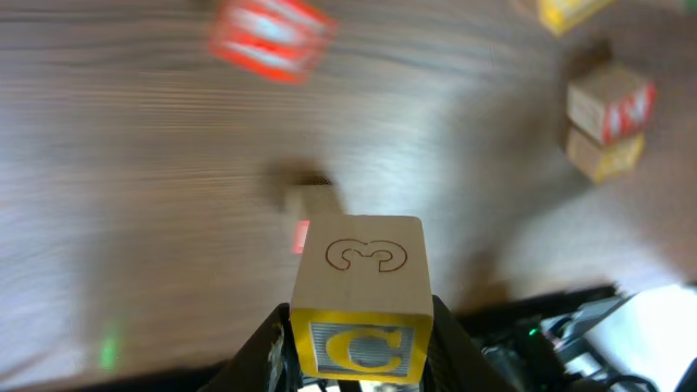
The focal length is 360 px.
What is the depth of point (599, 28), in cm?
20.1
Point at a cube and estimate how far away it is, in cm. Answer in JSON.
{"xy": [603, 162], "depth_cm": 24.7}
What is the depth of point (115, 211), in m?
0.196
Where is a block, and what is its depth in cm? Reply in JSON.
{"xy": [362, 303], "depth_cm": 6.9}
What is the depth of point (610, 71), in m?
0.223
